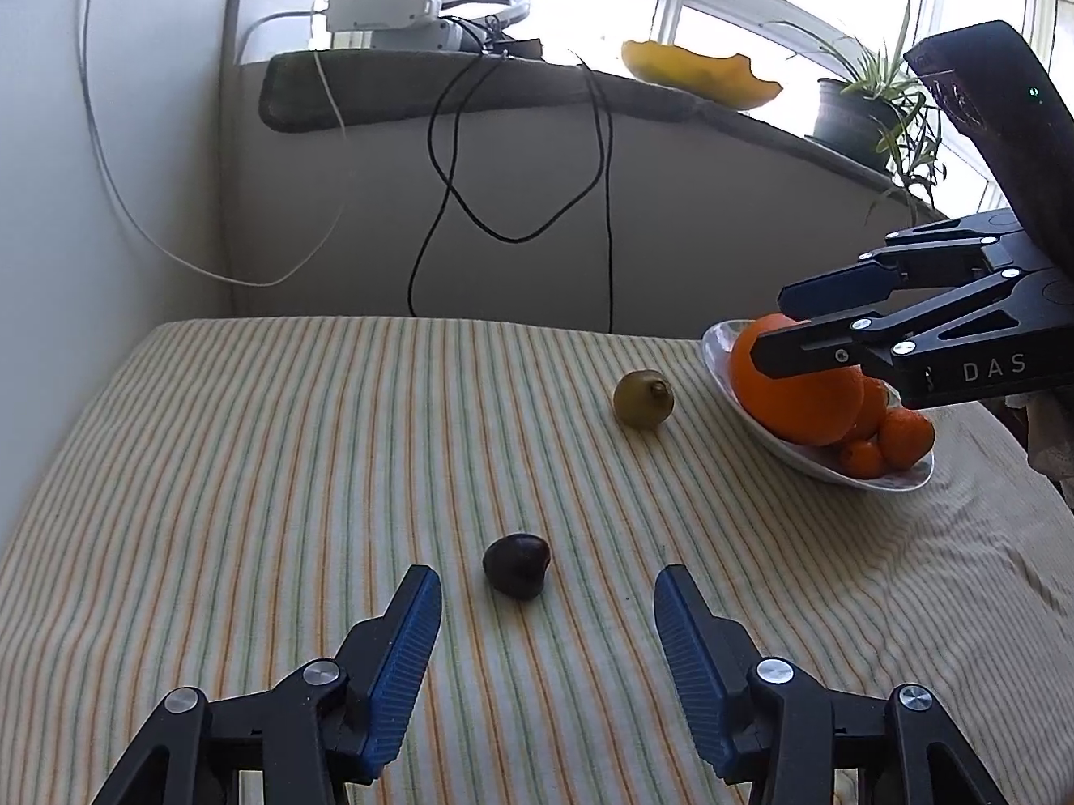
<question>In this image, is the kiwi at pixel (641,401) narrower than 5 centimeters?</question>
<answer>yes</answer>
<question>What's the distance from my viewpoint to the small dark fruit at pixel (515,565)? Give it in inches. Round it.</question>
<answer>~7 inches</answer>
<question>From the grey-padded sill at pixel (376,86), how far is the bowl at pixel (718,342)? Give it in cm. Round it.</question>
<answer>~37 centimeters</answer>
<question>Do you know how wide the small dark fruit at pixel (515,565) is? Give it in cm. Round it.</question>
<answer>~2 centimeters</answer>
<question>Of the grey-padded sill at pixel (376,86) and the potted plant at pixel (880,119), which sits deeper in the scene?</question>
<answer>the potted plant</answer>
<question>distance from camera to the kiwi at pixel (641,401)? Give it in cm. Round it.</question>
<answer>~26 centimeters</answer>
